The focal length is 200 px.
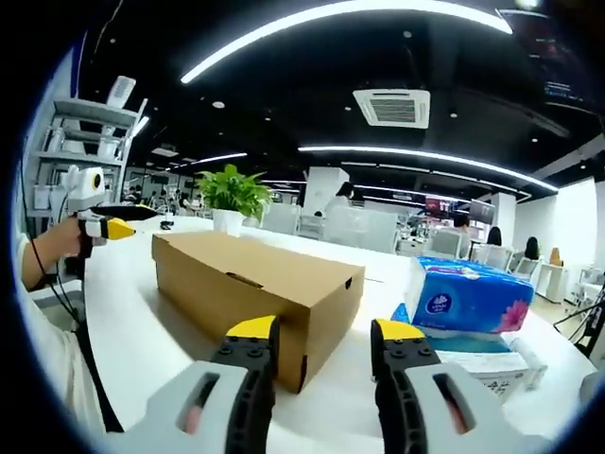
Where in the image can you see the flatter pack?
(477, 359)

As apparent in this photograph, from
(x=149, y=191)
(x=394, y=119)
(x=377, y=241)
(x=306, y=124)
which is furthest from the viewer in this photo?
(x=149, y=191)

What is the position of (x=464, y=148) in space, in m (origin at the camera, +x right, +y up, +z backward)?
(2.676, 1.511, -2.665)

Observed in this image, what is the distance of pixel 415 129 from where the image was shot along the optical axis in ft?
8.789

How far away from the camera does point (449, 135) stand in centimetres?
250.9

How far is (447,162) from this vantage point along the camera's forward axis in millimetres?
3619

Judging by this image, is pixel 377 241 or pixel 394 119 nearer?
pixel 377 241

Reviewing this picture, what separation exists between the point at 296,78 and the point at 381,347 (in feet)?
9.149

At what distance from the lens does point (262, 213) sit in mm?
919

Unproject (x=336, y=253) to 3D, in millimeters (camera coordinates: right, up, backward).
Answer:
(83, -100, -896)

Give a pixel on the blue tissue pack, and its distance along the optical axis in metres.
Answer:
(475, 299), 0.125 metres

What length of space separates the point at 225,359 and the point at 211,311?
0.141 meters

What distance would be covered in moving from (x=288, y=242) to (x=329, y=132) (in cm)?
311.5

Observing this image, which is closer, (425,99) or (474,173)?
(425,99)

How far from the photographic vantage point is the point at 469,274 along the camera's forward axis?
13.4 centimetres

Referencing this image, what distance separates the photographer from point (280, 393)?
0.124m

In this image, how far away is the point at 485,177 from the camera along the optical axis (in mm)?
3547

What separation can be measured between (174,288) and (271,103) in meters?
3.234

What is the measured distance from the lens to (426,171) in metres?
4.458
